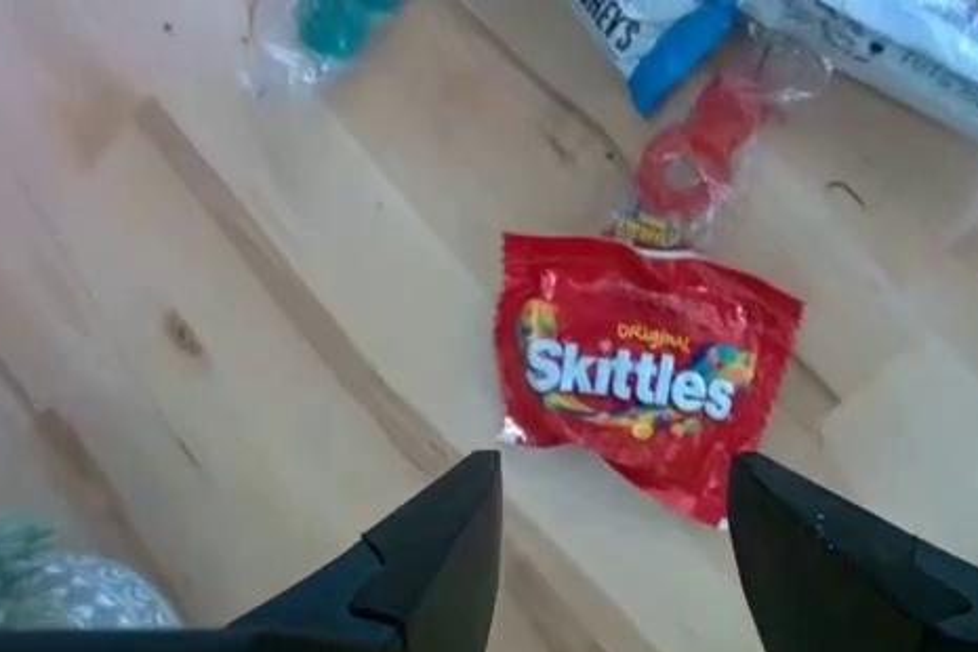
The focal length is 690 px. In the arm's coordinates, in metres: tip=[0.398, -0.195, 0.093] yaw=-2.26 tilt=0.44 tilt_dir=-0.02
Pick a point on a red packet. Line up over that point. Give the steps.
Red packet: at (644, 337)
Where the gripper would land: (690, 438)
Offset right in the picture ≈ -0.012 m
Offset up in the picture ≈ 0.027 m
Picture right, in the arm's axes = (cos(yaw), sin(yaw)) = (cos(-2.26), sin(-2.26)) = (-0.636, -0.772)
Picture up, in the arm's axes = (-sin(yaw), cos(yaw)) = (0.772, -0.636)
Move = offset right * picture right + offset up * picture up = -0.012 * (-0.636, -0.772) + 0.027 * (0.772, -0.636) = (0.028, -0.008) m
Goal = tip + move = (0.398, -0.195) + (0.028, -0.008) = (0.426, -0.203) m
Length of the move = sqrt(0.028^2 + (-0.008)^2) = 0.029 m
Lined up before the move (within 0.02 m)? 0.029 >= 0.02, so no
